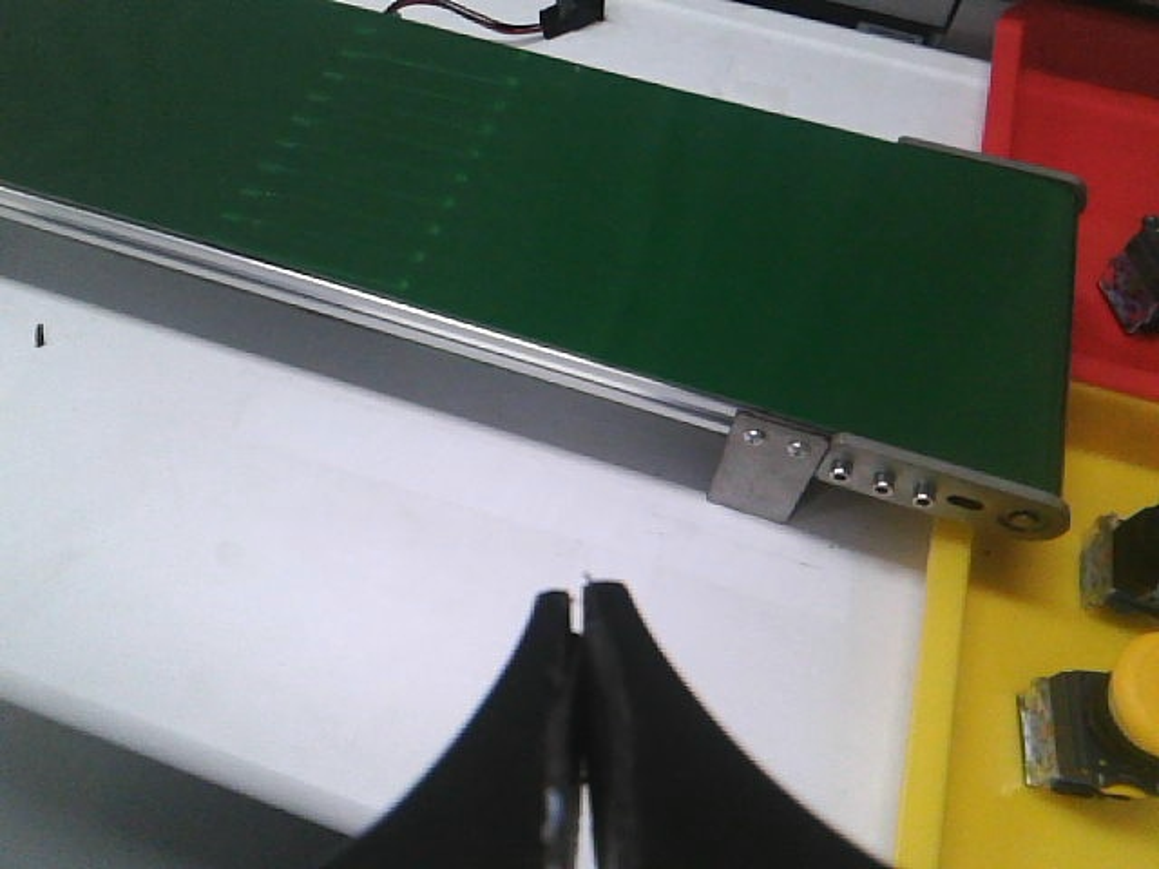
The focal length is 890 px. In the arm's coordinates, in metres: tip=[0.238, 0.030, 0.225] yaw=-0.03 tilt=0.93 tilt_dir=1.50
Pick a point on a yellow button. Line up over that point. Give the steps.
Yellow button: pixel (1136, 670)
Going straight down, the gripper lands at: (565, 865)
Error right in the picture ≈ 0.164 m
Error up in the picture ≈ 0.040 m
Picture right, in the arm's axes = (cos(yaw), sin(yaw)) = (cos(-0.03), sin(-0.03)) = (1.000, -0.030)
Picture up, in the arm's axes = (-sin(yaw), cos(yaw)) = (0.030, 1.000)
Move = error right × picture right + error up × picture up = 0.164 × (1.000, -0.030) + 0.040 × (0.030, 1.000) = (0.165, 0.035) m
Target = tip + move = (0.238, 0.030) + (0.165, 0.035) = (0.403, 0.065) m
Length of the move = √(0.165² + 0.035²) = 0.169 m
Lined up to begin with (within 0.02 m)? 0.169 ≥ 0.02, so no
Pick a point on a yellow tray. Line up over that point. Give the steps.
Yellow tray: pixel (1007, 623)
Going straight down, the gripper lands at: (565, 865)
Error right in the picture ≈ 0.171 m
Error up in the picture ≈ 0.081 m
Picture right, in the arm's axes = (cos(yaw), sin(yaw)) = (cos(-0.03), sin(-0.03)) = (1.000, -0.030)
Picture up, in the arm's axes = (-sin(yaw), cos(yaw)) = (0.030, 1.000)
Move = error right × picture right + error up × picture up = 0.171 × (1.000, -0.030) + 0.081 × (0.030, 1.000) = (0.173, 0.076) m
Target = tip + move = (0.238, 0.030) + (0.173, 0.076) = (0.411, 0.106) m
Length of the move = √(0.173² + 0.076²) = 0.189 m
Lined up to begin with (within 0.02 m)? 0.189 ≥ 0.02, so no
